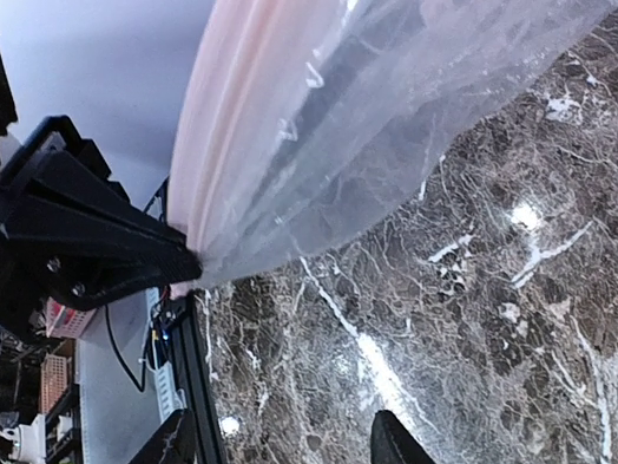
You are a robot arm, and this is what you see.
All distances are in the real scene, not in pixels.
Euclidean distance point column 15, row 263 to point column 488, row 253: 28.7 cm
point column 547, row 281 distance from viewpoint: 23.9 cm
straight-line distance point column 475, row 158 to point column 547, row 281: 11.6 cm
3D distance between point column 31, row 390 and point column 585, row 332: 314.8 cm
